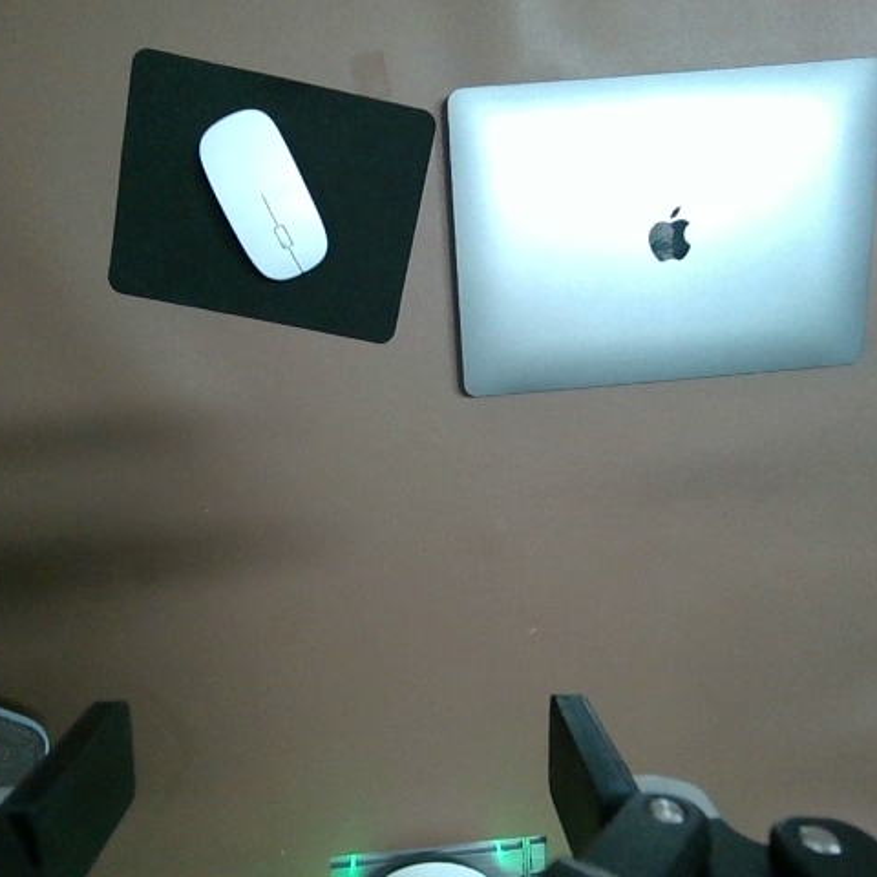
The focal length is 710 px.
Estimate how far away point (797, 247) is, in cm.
50.5
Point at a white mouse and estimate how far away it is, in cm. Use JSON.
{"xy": [247, 159], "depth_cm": 46.2}
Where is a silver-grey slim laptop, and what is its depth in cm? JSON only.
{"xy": [669, 227], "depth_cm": 49.8}
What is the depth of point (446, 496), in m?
0.55
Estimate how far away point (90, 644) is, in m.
0.57
